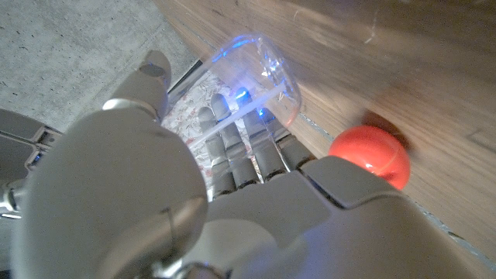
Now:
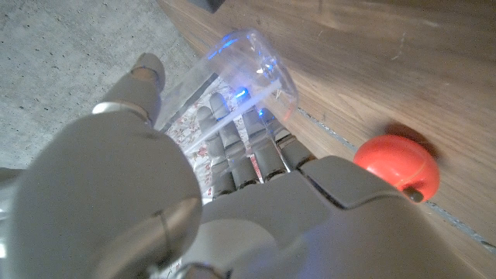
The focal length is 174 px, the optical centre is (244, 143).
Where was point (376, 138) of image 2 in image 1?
[352, 129]
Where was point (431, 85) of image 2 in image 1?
[403, 72]
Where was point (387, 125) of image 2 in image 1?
[363, 116]
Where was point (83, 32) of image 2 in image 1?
[55, 10]
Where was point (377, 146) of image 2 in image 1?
[352, 137]
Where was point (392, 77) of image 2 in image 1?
[366, 63]
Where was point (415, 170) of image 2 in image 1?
[386, 161]
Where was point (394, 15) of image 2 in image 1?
out of view
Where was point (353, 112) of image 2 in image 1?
[331, 103]
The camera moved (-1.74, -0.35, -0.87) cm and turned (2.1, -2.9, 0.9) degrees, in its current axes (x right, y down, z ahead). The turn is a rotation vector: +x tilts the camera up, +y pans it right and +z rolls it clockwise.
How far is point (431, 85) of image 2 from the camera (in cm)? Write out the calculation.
Match in image 1: (403, 72)
Lens distortion: small, but non-square pixels can throw off triangulation
Depth ~ 10.6 cm
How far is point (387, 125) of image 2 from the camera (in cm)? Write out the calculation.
Match in image 1: (363, 116)
Lens distortion: small
With the camera's turn undone = (363, 116) rotated by (-2.1, 2.9, -0.9) degrees = (375, 120)
Disparity in x = 375 - 387 = -12 px
Pixels from centre = 375 - 244 = 131 px
Depth = (focal length * move right - pixels from centre * move ahead) / disparity = (174 * (-1.74) - 131 * (-0.87)) / (-12) = (-302.76 - (-113.97)) / (-12) = -188.79 / (-12) = 15.7 cm
